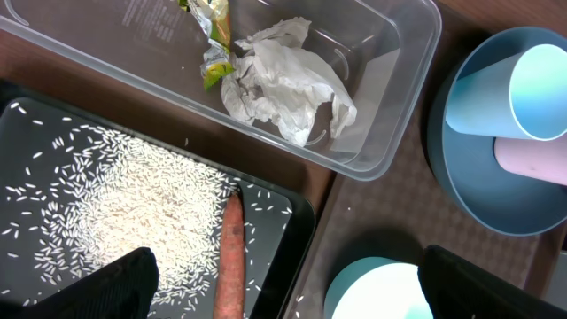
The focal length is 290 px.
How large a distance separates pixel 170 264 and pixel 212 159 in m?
0.100

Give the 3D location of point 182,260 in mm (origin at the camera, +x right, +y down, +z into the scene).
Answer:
(-92, 90, 255)

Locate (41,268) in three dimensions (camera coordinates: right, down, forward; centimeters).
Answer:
(-19.9, 8.8, 23.1)

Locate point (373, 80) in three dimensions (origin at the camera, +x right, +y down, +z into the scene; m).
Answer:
(0.075, -0.069, 0.247)

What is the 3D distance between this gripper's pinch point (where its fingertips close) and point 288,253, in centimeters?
18.4

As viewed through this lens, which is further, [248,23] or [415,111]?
[415,111]

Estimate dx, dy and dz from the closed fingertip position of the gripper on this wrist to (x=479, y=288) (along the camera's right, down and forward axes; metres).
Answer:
(0.046, -0.004, -0.029)

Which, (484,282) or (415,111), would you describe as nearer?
(484,282)

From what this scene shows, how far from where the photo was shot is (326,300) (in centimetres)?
27.9

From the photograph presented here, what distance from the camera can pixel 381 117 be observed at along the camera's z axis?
215 mm

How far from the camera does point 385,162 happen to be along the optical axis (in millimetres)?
193

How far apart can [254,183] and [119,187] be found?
11.4 centimetres

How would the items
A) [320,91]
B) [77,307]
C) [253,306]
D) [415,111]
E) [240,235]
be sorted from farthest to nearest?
[415,111]
[253,306]
[240,235]
[320,91]
[77,307]

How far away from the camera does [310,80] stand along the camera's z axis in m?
0.215

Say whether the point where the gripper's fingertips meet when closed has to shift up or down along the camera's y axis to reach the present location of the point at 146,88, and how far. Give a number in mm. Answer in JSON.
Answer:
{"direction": "up", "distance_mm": 74}

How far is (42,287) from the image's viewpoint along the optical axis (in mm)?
232

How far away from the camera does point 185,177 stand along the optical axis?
25.2cm

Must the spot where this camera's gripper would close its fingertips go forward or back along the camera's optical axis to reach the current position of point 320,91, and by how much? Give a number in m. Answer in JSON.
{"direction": "forward", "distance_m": 0.127}

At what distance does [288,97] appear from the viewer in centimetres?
22.4

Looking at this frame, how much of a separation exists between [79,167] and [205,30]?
15.1 cm

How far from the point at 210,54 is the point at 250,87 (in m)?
0.050

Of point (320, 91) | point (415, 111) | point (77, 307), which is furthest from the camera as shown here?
point (415, 111)

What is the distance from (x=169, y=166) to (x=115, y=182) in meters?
0.045

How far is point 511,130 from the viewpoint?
0.786 feet

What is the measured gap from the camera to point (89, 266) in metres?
0.239

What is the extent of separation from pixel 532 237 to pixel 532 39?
0.229 metres

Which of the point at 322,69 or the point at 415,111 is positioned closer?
the point at 322,69
